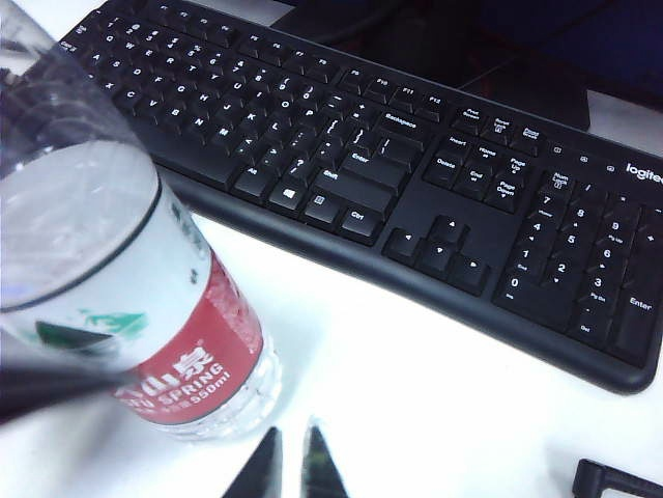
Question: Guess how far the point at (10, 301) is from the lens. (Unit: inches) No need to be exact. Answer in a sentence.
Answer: As far as I can tell, the point at (10, 301) is 4 inches from the camera.

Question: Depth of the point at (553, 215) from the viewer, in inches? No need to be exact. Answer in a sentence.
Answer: The camera sees the point at (553, 215) at a depth of 11 inches.

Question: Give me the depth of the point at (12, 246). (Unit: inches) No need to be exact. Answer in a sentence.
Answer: From where the picture was taken, the point at (12, 246) is about 4 inches away.

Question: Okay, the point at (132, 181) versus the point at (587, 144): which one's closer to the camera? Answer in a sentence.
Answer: Of the two, the point at (132, 181) and the point at (587, 144), the one nearest the camera is the point at (132, 181).

